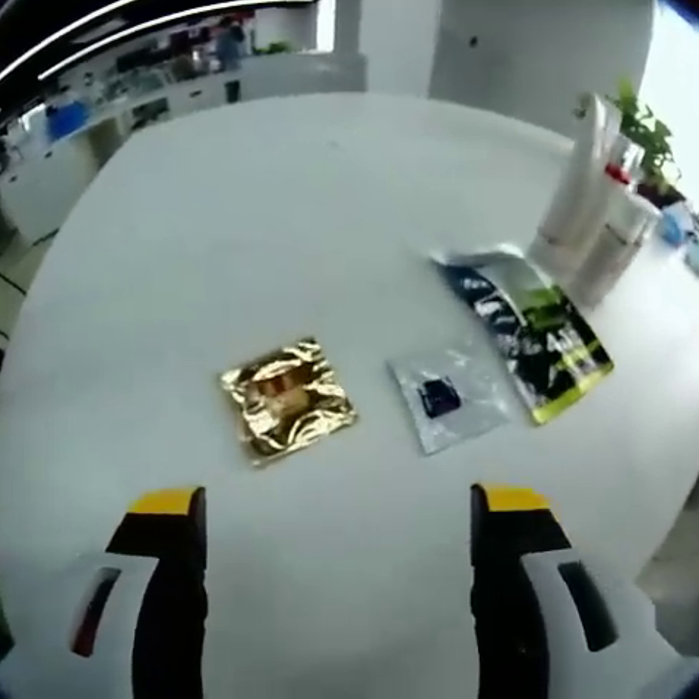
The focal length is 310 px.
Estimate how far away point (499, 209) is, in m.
0.304
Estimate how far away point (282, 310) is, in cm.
20.8
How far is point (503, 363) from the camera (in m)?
0.187
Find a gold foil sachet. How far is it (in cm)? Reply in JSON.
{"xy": [290, 399], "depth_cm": 17.3}
